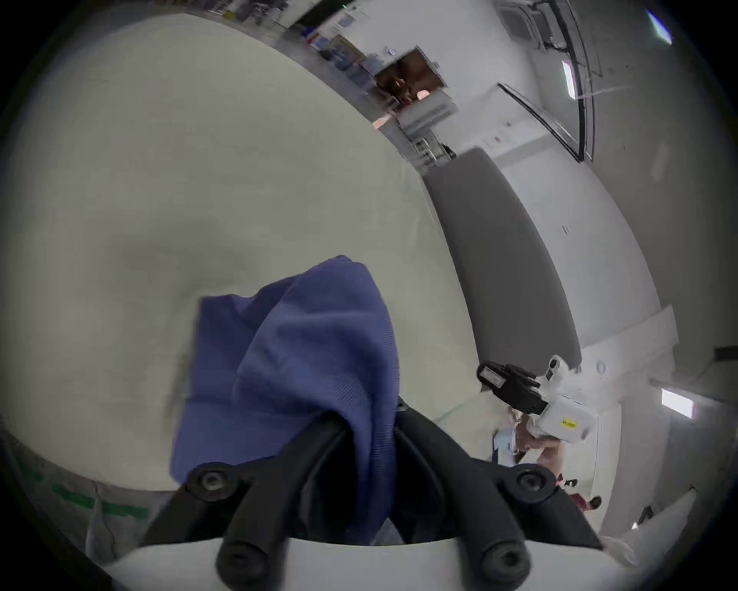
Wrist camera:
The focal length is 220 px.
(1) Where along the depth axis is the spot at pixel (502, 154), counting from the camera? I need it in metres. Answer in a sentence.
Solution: Measured from the camera, the spot at pixel (502, 154) is 4.26m away.
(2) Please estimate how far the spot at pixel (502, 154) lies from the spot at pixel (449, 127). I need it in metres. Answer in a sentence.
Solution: The vector from the spot at pixel (502, 154) to the spot at pixel (449, 127) has a length of 1.69m.
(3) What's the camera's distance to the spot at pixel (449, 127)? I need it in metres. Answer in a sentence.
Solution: The z-distance from the camera to the spot at pixel (449, 127) is 4.76m.
